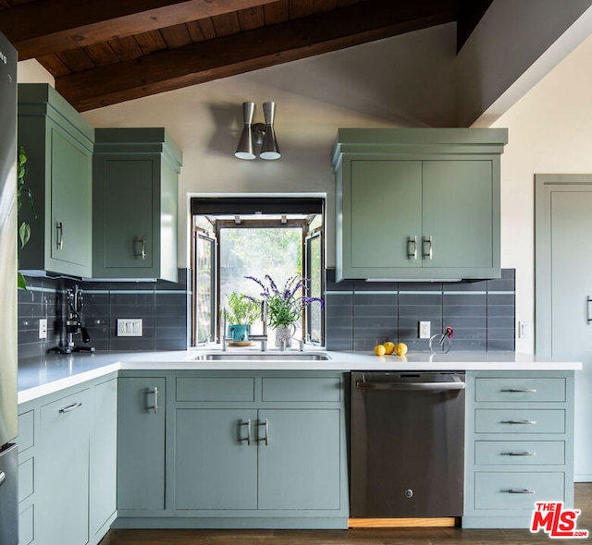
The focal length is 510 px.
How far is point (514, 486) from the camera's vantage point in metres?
2.57

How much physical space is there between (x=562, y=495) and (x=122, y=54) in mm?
3415

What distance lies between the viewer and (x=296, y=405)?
2.58 metres

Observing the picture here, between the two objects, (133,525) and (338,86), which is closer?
(133,525)

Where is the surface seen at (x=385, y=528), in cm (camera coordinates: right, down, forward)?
(46, 133, 263)

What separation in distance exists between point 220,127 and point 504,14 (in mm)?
1749

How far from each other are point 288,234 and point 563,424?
81.1 inches

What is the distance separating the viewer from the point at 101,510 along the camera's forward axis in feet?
7.73

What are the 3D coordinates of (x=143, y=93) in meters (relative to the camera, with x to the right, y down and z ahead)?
(-0.97, -1.15, 3.25)

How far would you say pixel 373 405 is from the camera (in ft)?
8.39

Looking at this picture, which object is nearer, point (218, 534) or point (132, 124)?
point (218, 534)

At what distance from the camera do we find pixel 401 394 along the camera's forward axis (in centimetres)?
256

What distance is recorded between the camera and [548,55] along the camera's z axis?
2213mm

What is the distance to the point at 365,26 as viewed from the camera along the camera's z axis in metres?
3.14

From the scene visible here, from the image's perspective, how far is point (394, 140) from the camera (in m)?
2.88

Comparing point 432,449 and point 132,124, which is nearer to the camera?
point 432,449

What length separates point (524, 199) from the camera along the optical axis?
3.24 m

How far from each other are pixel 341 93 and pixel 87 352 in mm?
2266

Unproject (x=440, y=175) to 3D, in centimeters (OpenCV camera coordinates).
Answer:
(83, -56, 290)

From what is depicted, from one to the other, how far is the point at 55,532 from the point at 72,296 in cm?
153

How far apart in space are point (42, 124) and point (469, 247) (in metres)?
2.28
